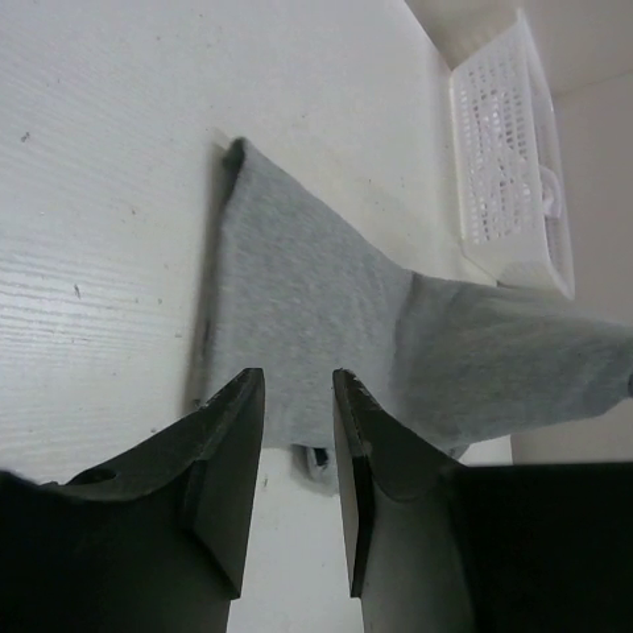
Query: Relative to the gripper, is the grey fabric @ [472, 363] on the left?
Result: No
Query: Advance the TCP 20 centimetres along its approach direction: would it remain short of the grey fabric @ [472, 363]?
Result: No
